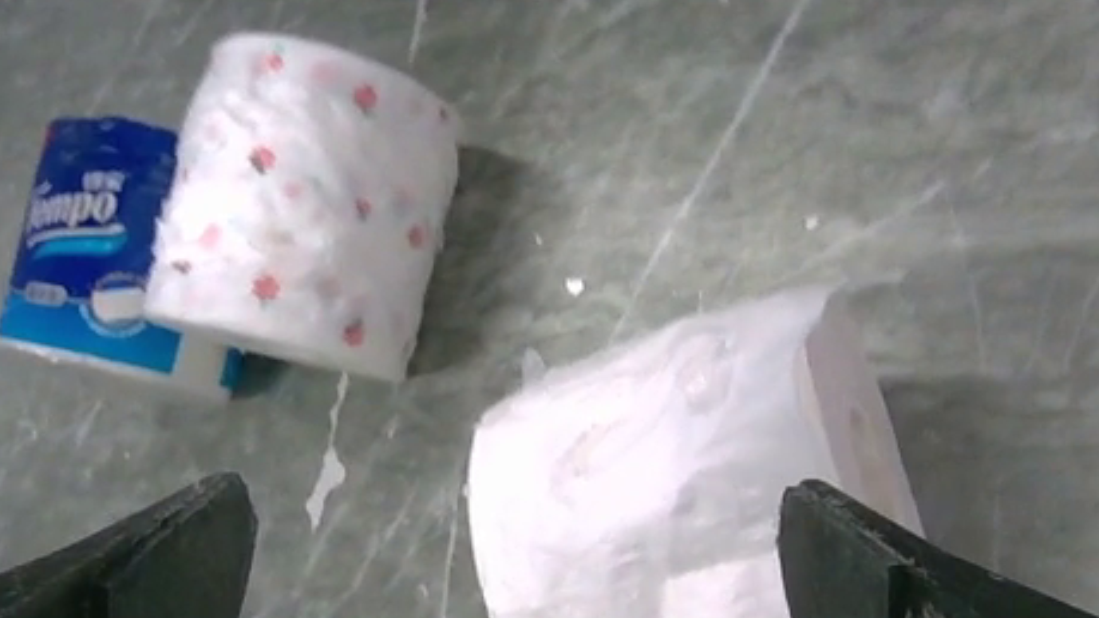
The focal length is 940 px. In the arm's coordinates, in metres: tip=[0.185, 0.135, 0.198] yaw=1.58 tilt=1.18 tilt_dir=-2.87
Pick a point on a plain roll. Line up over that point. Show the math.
Plain roll: at (690, 516)
Spot straight below the gripper: (729, 520)
Error right in the image: about -0.010 m
Error up in the image: about 0.001 m
Image right, in the arm's axes = (cos(yaw), sin(yaw)) = (cos(1.58), sin(1.58)) = (-0.009, 1.000)
Image up, in the arm's axes = (-sin(yaw), cos(yaw)) = (-1.000, -0.009)
Move = error right * image right + error up * image up = -0.010 * (-0.009, 1.000) + 0.001 * (-1.000, -0.009) = (-0.001, -0.010) m
Goal = tip + move = (0.185, 0.135) + (-0.001, -0.010) = (0.184, 0.125) m
Length of the move = sqrt((-0.001)^2 + (-0.010)^2) = 0.010 m
Lined up already (within 0.02 m)? 0.010 < 0.02, so yes
